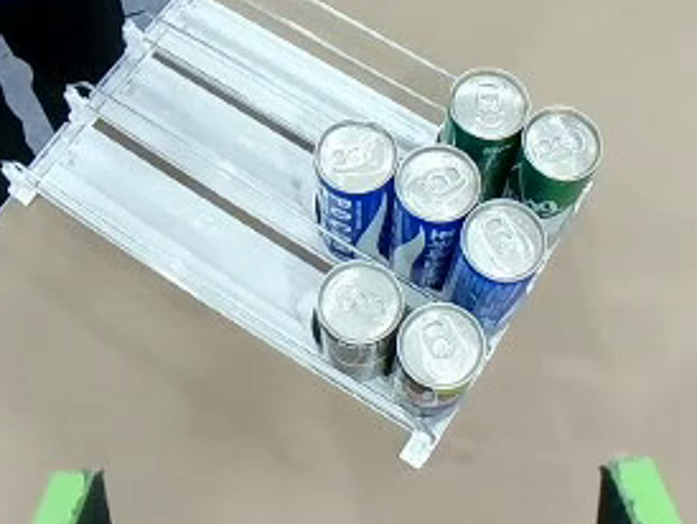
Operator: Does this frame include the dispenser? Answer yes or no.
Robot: yes
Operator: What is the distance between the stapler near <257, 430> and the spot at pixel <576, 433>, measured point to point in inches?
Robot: no stapler in this image
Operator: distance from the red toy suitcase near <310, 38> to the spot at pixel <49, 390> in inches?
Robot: no red toy suitcase in this image
